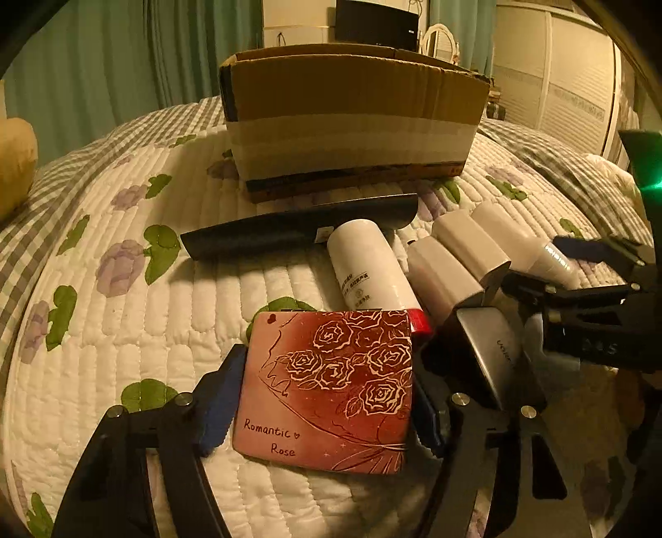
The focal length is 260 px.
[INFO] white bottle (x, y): 368,265
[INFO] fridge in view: False.
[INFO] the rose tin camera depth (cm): 8.8
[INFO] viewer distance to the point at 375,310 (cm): 10.2
